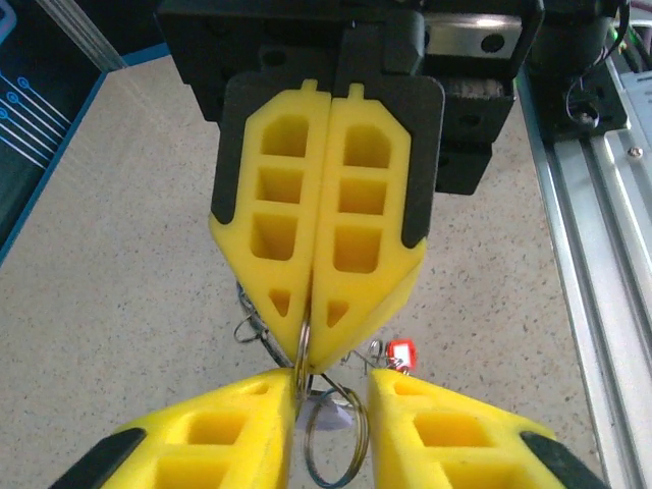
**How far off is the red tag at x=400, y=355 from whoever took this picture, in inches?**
Maybe 12.5 in.

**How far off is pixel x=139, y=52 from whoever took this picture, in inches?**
Maybe 31.3 in.

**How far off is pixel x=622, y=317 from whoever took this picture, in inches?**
Maybe 11.2 in.

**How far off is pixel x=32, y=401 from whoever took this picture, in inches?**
Maybe 16.6 in.

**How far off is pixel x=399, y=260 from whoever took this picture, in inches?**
Maybe 3.4 in.

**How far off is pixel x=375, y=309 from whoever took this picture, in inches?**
Maybe 3.4 in.

